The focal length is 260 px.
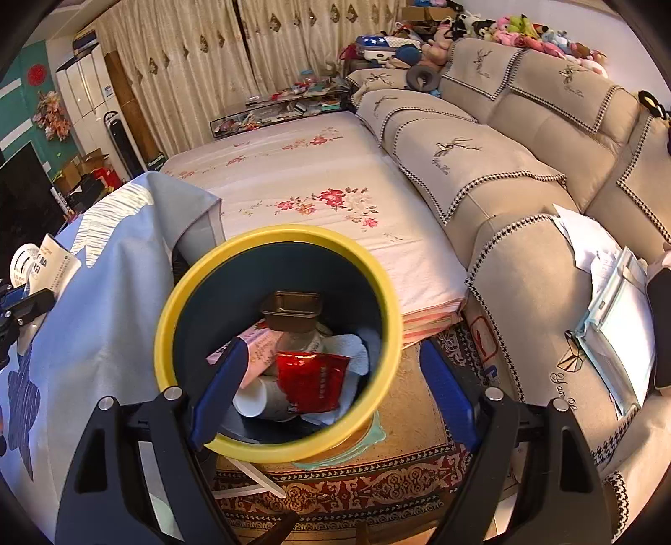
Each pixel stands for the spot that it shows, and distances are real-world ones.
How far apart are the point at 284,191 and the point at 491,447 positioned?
124.9cm

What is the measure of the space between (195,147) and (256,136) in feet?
3.022

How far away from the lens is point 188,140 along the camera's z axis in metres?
2.123

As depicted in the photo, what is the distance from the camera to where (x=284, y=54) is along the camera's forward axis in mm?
1799

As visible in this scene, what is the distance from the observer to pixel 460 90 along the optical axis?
45.35 inches

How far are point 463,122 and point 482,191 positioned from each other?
600mm

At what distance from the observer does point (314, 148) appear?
1.466 m

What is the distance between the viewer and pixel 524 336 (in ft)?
1.446

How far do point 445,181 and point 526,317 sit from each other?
1.633 feet

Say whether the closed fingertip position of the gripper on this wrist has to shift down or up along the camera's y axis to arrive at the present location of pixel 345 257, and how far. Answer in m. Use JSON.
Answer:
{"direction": "up", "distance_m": 0.053}

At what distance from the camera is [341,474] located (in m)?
0.607

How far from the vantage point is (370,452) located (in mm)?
643

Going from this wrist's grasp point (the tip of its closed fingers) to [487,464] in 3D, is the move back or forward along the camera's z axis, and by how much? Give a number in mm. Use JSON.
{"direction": "back", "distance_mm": 87}

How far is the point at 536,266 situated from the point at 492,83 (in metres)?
1.196

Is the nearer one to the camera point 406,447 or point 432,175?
point 406,447

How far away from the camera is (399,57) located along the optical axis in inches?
53.45

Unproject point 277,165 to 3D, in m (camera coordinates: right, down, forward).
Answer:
(-0.324, -0.631, 1.376)

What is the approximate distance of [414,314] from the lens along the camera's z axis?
72.3cm

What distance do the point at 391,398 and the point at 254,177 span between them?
126.1 centimetres

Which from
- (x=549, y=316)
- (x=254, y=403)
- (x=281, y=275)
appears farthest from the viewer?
(x=549, y=316)

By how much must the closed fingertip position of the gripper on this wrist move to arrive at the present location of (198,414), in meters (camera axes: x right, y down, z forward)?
(-0.040, 0.004, -0.070)

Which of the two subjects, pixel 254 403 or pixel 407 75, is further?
pixel 407 75

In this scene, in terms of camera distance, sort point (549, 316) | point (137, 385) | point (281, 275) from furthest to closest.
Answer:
point (549, 316) > point (281, 275) > point (137, 385)

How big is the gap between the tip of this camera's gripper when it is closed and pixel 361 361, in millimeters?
188

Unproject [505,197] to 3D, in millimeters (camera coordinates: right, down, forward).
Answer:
(497, -223, 601)

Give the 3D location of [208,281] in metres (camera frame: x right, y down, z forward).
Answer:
(-0.140, 0.008, 0.265)

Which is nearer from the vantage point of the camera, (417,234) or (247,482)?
(247,482)
